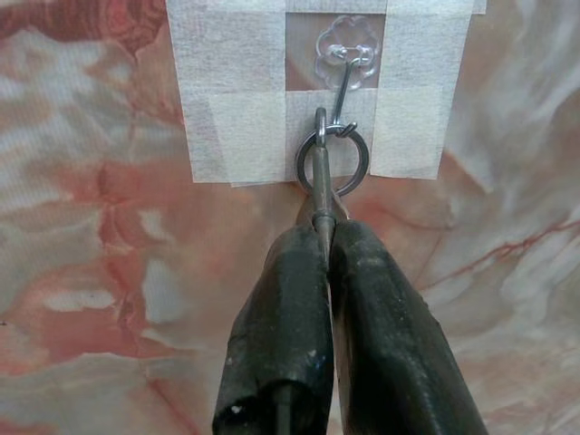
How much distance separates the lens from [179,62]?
0.353ft

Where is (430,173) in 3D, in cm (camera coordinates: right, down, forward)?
(5.8, -1.6, 14.9)

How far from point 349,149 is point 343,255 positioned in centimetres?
6.8

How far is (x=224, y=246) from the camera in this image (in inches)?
5.70

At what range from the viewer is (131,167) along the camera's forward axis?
0.120 meters

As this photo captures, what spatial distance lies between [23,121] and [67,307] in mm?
73

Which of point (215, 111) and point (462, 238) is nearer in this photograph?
point (215, 111)

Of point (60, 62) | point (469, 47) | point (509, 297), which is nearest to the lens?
point (60, 62)

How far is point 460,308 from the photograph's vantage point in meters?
0.209

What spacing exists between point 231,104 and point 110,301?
0.304 ft

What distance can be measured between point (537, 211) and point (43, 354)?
0.238 meters

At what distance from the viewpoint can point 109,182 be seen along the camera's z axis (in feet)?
0.395

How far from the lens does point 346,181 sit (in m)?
0.141

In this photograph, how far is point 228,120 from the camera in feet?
0.391

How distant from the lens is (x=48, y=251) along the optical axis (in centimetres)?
12.7

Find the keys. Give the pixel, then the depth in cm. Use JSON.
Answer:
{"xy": [323, 195], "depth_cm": 12.2}

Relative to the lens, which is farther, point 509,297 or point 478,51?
point 509,297

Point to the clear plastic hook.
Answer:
[346, 56]

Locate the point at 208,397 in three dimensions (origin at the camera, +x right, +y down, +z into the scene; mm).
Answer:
(-43, 99, 193)
